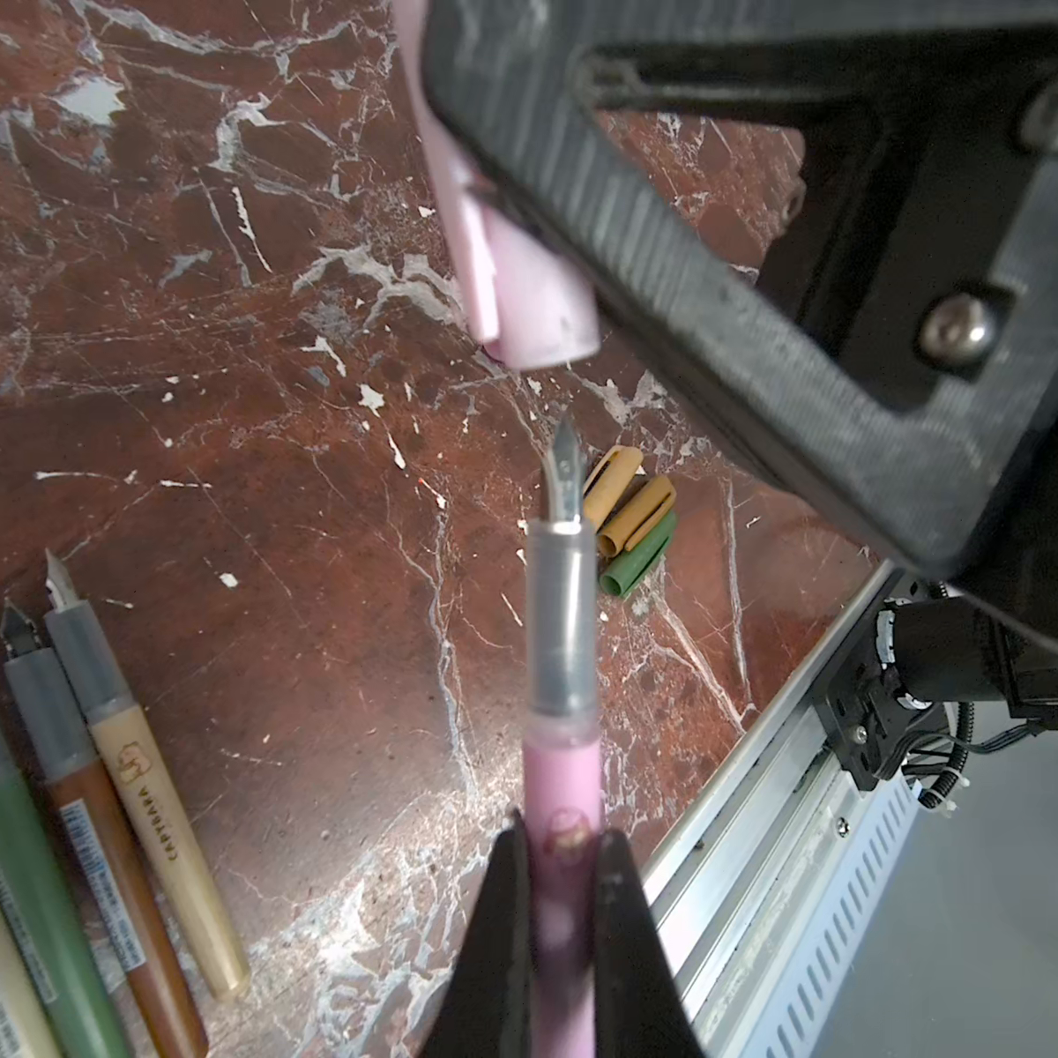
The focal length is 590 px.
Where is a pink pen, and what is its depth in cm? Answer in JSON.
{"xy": [560, 743], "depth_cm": 8.5}
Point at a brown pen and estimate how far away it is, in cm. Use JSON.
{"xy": [78, 780], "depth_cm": 15.1}
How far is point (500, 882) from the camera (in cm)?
8.0
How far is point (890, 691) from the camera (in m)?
0.391
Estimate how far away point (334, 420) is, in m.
0.224
